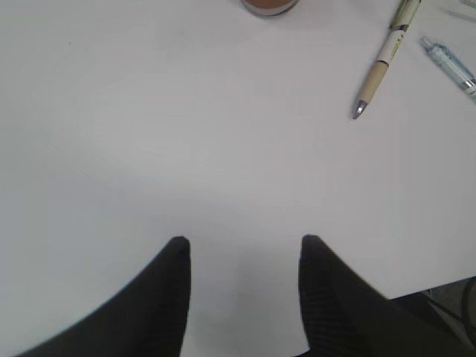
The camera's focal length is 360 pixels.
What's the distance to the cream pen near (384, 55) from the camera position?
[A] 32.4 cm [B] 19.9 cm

A

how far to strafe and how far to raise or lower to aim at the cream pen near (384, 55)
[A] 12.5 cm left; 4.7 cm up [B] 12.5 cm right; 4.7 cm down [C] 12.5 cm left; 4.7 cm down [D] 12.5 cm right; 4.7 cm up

D

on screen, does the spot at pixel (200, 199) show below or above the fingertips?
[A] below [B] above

B

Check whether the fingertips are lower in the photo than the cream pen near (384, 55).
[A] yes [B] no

A

